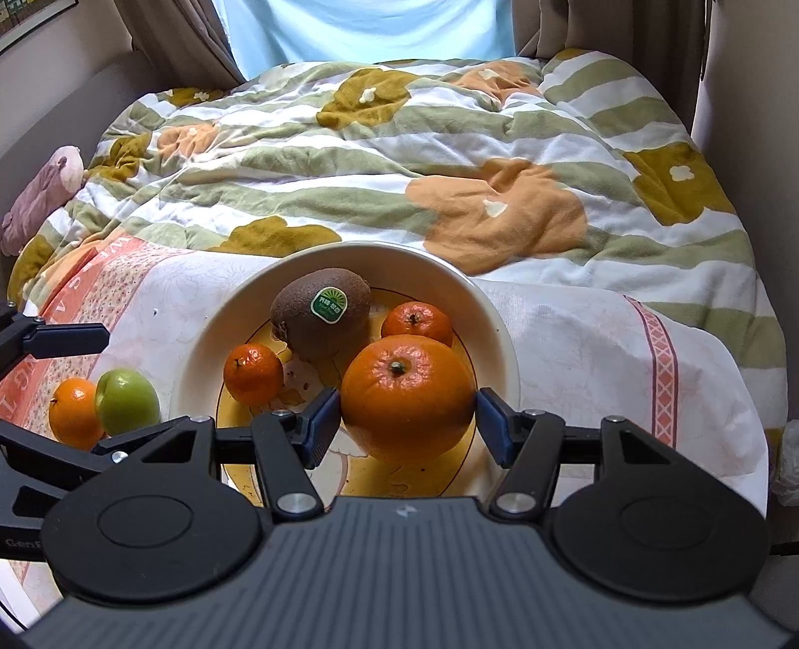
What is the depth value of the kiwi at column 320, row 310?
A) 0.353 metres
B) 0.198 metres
B
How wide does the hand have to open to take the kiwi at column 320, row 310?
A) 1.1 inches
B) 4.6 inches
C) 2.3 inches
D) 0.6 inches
C
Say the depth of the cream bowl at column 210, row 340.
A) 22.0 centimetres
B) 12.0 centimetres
A
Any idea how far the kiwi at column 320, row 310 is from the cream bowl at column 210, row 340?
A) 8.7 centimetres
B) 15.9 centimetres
A
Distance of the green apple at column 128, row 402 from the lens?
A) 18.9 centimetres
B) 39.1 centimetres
A
